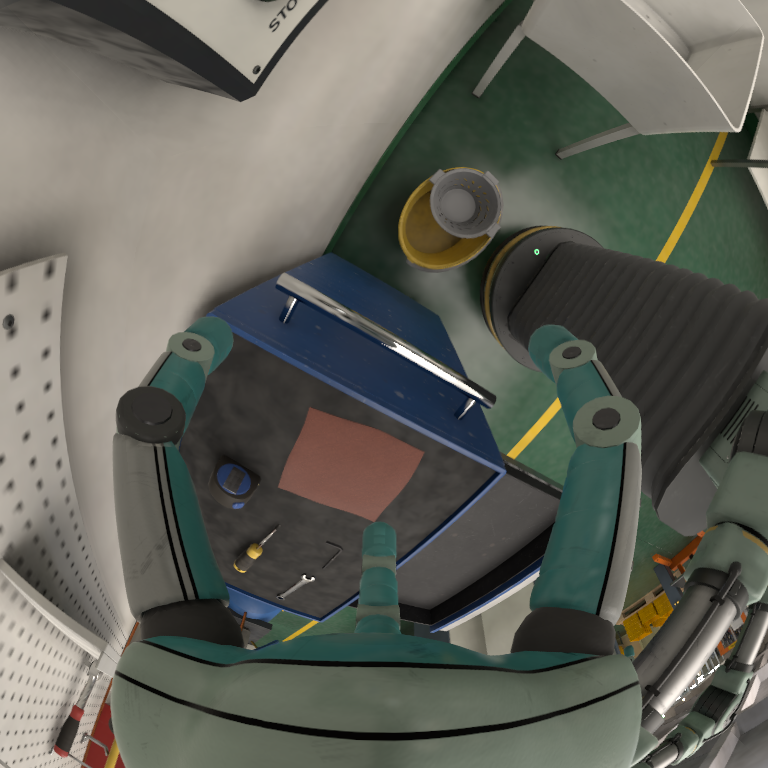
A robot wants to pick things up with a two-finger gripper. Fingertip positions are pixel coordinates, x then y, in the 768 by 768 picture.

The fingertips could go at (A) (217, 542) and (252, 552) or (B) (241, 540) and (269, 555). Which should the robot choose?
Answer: B

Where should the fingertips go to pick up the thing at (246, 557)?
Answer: [[239, 540], [270, 556]]

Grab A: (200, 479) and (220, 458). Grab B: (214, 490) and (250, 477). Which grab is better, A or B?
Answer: B

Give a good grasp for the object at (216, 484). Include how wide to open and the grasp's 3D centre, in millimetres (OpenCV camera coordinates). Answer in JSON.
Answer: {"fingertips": [[209, 469], [254, 497]], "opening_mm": 80, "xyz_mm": [-226, 148, 443]}

